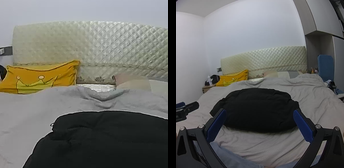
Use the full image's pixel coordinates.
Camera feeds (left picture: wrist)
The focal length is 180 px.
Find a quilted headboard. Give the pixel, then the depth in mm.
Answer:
(114, 52), 1366 mm

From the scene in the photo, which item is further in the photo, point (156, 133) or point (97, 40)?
point (97, 40)

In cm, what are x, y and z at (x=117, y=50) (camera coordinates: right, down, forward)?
(25.5, -27.2, 135.8)

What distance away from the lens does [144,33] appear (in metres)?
1.300

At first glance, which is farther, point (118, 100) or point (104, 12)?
point (104, 12)

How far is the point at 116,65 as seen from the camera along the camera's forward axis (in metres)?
1.380

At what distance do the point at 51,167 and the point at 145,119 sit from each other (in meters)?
0.292

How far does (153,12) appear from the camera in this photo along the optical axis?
4.319 feet

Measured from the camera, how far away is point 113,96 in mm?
955

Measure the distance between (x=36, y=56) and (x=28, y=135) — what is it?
0.891 m

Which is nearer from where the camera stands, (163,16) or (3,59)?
(163,16)

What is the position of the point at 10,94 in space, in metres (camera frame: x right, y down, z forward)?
(-0.467, 0.047, 1.061)

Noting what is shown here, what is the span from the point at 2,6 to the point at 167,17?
1.462 meters

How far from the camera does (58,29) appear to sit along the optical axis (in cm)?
137.0

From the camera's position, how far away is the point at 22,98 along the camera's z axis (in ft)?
3.262

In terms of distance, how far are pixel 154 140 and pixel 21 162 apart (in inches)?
16.51

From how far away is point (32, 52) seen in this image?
4.669 ft

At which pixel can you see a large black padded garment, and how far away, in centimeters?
(125, 161), 33.4 centimeters

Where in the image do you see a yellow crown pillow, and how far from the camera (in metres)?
(39, 78), 1.267 metres

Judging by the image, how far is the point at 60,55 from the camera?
55.41 inches
